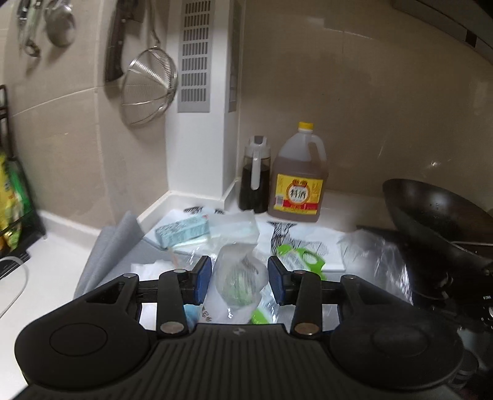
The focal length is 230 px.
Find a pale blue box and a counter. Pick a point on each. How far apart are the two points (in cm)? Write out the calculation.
Pale blue box: at (183, 231), depth ≈ 49.3 cm
Counter: at (52, 262), depth ≈ 39.8 cm
Gap across the image ≈ 33.8 cm
Depth gap = 49.3 − 39.8 = 9.5 cm
Total distance = √(gap across the image² + depth gap²) = √(33.8² + 9.5²) = 35.1 cm
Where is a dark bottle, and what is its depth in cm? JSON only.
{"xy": [254, 182], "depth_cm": 59.8}
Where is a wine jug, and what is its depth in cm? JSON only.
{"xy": [299, 182], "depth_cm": 56.9}
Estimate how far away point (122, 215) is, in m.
0.433
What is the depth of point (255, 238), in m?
0.488
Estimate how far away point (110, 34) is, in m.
0.258
